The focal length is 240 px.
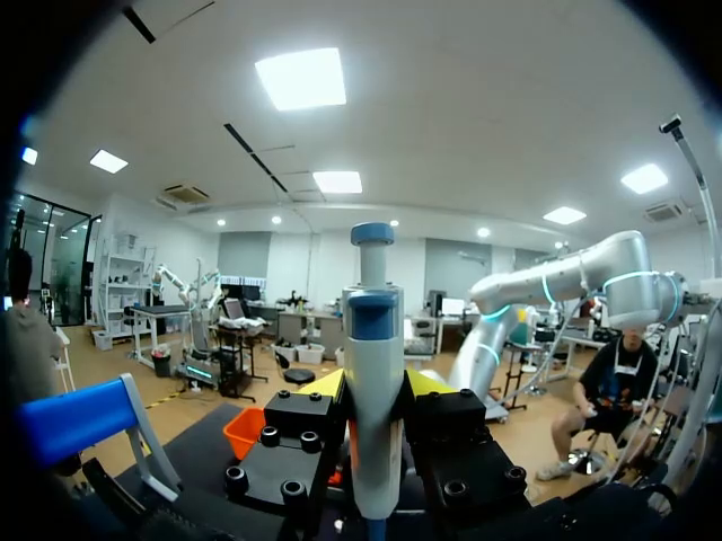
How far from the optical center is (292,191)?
10.823 ft

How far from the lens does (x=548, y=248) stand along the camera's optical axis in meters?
4.824

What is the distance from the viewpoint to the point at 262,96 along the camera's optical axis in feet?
4.330

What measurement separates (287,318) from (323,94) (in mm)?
3312

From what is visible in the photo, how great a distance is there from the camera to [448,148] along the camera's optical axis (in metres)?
2.067

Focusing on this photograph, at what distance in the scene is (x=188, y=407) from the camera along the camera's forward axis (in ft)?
4.857

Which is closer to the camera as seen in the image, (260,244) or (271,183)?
(271,183)

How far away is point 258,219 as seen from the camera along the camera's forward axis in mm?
4322

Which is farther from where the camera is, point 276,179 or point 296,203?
point 296,203

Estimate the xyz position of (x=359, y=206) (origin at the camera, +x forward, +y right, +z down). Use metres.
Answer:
(3.726, -0.225, -1.219)

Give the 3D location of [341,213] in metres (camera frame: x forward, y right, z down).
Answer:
(4.068, -0.562, -1.211)

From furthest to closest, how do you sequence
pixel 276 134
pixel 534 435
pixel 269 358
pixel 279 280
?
pixel 279 280, pixel 269 358, pixel 276 134, pixel 534 435

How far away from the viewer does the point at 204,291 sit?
3.274 m

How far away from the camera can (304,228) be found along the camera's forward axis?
196.39 inches

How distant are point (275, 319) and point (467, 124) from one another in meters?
4.857

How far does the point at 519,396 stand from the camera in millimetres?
2311

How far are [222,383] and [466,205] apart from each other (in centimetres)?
410.9

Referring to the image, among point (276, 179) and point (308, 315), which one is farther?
point (308, 315)

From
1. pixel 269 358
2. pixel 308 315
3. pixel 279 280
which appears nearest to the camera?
pixel 269 358

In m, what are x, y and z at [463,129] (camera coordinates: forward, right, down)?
(1.716, 0.802, -1.375)

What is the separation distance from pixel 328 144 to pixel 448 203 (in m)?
2.127

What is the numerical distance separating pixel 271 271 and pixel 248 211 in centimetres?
173.8

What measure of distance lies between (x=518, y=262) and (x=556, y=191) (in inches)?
124.35
